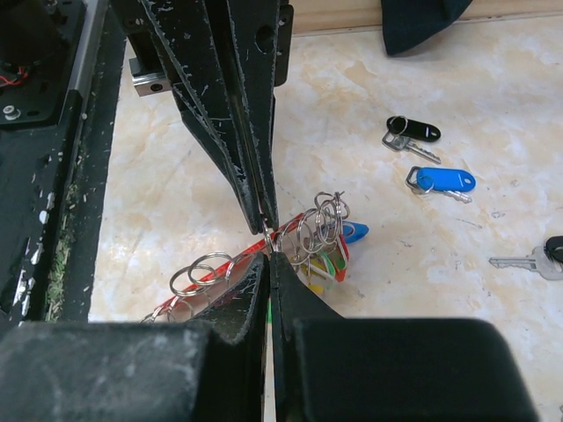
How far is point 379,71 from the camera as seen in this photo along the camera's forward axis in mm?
353

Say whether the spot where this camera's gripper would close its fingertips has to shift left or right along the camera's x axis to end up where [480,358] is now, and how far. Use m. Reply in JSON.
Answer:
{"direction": "right", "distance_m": 0.022}

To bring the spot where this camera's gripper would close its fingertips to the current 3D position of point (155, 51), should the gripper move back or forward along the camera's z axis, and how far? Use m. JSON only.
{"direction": "forward", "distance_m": 0.020}

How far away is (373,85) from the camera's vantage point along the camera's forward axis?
1.126 ft

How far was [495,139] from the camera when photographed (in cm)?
30.9

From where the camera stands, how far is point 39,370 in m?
0.031

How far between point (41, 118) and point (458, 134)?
1.244 ft

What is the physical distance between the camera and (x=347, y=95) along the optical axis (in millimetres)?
336

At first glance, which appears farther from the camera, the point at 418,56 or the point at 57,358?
the point at 418,56

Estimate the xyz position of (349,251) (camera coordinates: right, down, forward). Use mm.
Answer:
(51, 28, 255)

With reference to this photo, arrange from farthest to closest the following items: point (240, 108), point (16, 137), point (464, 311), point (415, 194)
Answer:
1. point (16, 137)
2. point (415, 194)
3. point (464, 311)
4. point (240, 108)

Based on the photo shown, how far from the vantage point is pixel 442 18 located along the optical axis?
330 mm

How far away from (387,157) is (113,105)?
10.91 inches

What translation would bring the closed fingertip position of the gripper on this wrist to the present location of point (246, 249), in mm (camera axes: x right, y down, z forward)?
(-22, 6, 104)

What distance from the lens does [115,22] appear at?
1.379 ft

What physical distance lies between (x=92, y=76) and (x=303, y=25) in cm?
23.8

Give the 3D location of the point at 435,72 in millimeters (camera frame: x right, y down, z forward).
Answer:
(160, -146, 353)

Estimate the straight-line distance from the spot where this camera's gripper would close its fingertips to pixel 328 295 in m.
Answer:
0.104

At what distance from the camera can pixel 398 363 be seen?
32 mm

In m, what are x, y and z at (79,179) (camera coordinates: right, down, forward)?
(-0.183, -0.031, 0.310)

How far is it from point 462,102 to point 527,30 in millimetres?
154

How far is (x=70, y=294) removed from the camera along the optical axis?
0.845ft

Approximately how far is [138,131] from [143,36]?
175mm

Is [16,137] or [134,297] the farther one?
[16,137]

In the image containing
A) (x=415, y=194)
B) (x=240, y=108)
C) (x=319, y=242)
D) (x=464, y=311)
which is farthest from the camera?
(x=415, y=194)

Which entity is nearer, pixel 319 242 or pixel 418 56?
pixel 319 242
